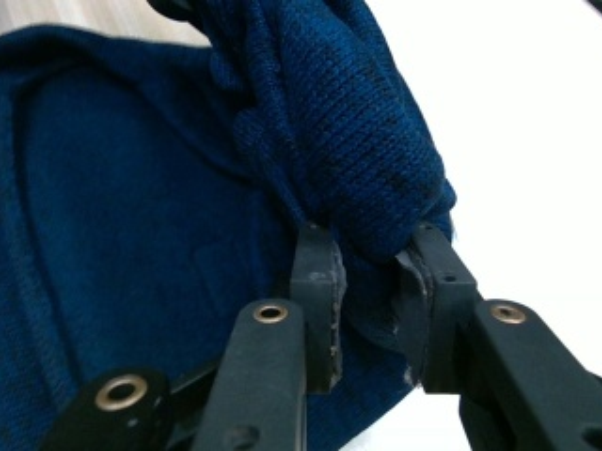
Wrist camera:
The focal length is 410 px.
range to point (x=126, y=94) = 21.6 centimetres
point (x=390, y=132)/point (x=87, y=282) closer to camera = point (x=390, y=132)
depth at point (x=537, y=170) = 25.7 centimetres
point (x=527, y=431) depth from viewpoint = 4.9 centimetres
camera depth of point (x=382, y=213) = 9.0 centimetres
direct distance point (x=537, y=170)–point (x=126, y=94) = 25.0 centimetres
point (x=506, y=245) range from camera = 22.0 centimetres
